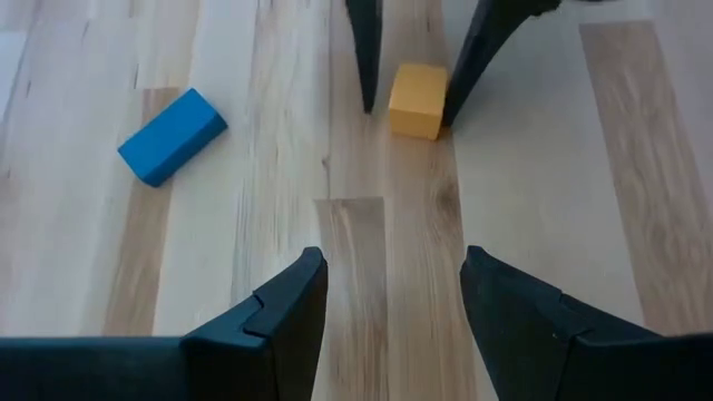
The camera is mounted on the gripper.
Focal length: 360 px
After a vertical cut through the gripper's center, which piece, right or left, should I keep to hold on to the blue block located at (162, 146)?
left

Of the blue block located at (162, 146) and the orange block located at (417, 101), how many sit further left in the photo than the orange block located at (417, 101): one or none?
one

